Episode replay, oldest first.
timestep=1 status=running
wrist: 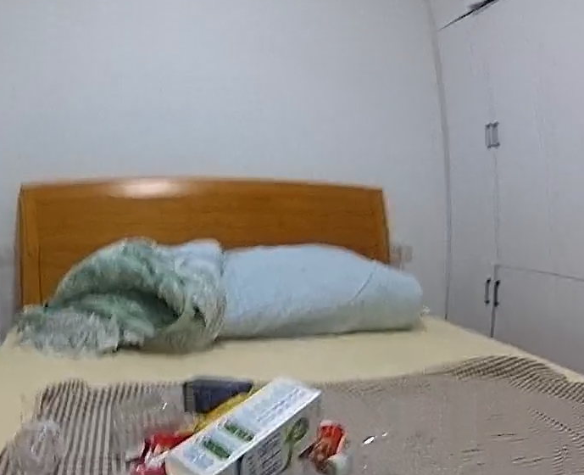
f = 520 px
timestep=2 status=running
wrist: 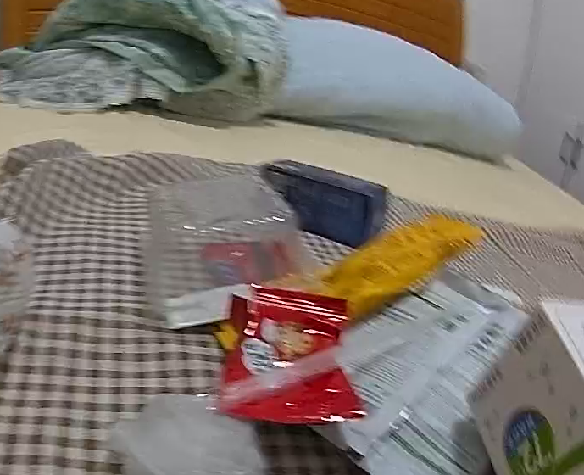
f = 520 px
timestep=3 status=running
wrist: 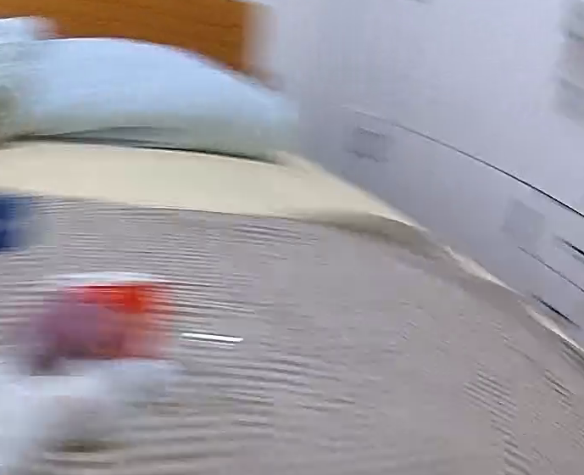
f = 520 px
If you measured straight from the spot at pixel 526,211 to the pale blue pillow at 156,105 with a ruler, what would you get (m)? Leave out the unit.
1.17
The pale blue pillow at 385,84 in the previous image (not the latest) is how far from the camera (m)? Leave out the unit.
1.31
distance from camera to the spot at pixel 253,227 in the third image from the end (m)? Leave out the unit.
2.35
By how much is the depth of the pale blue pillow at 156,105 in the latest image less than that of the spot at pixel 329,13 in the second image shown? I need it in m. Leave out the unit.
0.50
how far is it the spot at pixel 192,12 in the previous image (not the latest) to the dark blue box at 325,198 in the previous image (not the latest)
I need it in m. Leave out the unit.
0.61
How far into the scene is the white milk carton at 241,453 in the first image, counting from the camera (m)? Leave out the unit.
0.52
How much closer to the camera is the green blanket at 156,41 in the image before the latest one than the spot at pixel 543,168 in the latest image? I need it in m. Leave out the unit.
0.61
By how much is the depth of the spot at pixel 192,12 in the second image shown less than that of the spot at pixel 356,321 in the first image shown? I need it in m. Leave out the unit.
0.85
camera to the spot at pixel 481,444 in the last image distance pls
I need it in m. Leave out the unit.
0.44
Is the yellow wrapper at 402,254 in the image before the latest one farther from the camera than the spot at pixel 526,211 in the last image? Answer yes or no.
no
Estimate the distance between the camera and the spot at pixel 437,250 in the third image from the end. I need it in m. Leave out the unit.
2.77
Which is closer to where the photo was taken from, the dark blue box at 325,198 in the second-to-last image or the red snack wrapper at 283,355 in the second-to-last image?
red snack wrapper
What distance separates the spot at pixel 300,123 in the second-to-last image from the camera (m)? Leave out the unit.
1.24
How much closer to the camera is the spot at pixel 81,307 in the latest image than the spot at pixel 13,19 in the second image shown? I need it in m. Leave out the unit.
1.12
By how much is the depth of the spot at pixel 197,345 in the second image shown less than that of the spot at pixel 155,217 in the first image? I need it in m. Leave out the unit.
1.90
